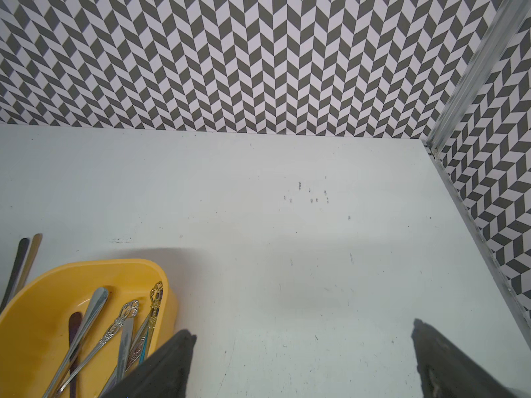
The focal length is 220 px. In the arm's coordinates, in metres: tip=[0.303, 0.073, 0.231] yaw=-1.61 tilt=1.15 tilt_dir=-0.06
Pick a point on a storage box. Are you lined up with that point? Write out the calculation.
Storage box: pixel (34, 326)
Where the gripper would land if lowered straight down: (281, 379)
Gap right in the picture: about -0.288 m
Gap up in the picture: about 0.040 m
Picture right, in the arm's axes = (cos(yaw), sin(yaw)) = (cos(-1.61), sin(-1.61)) = (-0.039, -0.999)
Picture up, in the arm's axes = (-sin(yaw), cos(yaw)) = (0.999, -0.039)
Move = gap right * picture right + gap up * picture up = -0.288 * (-0.039, -0.999) + 0.040 * (0.999, -0.039) = (0.051, 0.286) m
New position = tip + move = (0.303, 0.073) + (0.051, 0.286) = (0.354, 0.359) m
Length of the move = sqrt(0.051^2 + 0.286^2) = 0.291 m
Lined up (within 0.02 m)? 0.291 >= 0.02, so no
